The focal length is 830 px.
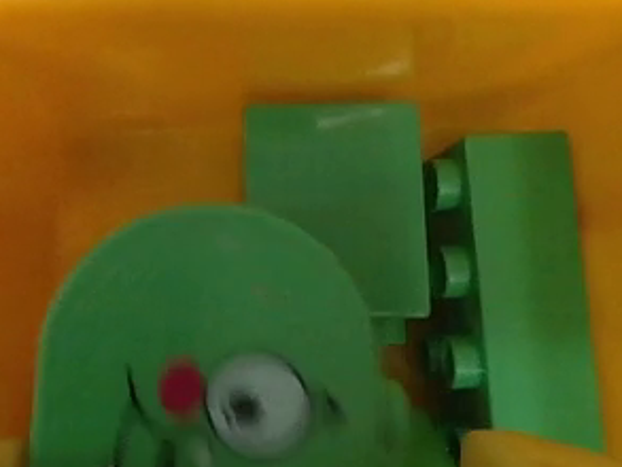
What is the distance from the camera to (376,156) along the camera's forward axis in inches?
5.77

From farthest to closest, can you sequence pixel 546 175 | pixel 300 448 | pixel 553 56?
pixel 546 175 → pixel 553 56 → pixel 300 448

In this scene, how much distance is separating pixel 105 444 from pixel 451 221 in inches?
3.62

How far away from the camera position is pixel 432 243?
0.161 m

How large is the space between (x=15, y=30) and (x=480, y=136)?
82 mm

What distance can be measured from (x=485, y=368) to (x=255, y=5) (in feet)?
0.250

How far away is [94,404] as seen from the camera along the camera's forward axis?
7.7cm

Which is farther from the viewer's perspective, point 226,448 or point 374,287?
point 374,287

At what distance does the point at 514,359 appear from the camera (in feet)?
0.482

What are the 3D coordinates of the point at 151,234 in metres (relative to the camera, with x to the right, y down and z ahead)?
(-0.015, 0.000, 0.079)

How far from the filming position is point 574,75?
135mm

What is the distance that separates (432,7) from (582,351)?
0.228ft

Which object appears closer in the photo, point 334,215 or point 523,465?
point 523,465

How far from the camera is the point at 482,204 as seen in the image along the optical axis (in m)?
0.148

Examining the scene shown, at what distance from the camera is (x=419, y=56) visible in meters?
0.126

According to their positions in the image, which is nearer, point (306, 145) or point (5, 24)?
point (5, 24)

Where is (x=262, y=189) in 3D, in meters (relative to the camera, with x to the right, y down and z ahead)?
(-0.009, -0.008, 0.144)

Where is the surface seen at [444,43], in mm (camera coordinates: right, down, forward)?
(20, -28, 122)

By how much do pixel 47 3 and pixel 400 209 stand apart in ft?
0.233

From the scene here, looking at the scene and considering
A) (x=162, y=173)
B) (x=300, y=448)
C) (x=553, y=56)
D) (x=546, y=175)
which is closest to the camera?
(x=300, y=448)

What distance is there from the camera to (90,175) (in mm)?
170

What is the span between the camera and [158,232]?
79 mm
